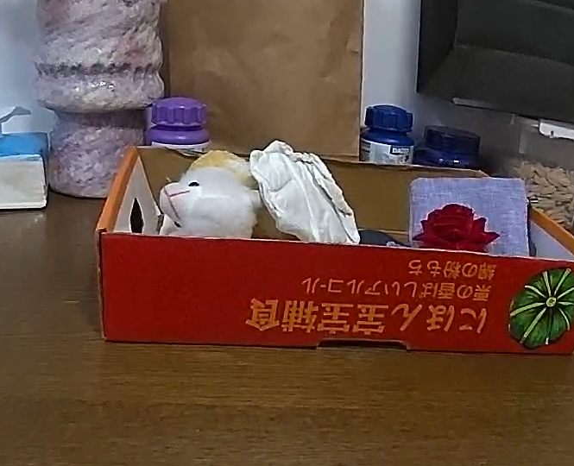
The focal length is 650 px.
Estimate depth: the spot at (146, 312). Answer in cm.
It's roughly 36.5 cm from the lens.
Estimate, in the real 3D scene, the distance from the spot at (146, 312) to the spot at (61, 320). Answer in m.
I get 0.066 m.
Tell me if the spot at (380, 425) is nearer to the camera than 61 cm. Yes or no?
Yes.
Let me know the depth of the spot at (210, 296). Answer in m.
I'd say 0.365 m.
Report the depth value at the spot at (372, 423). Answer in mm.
Depth: 322 mm.
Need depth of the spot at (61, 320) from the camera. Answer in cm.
About 38.9 cm from the camera.
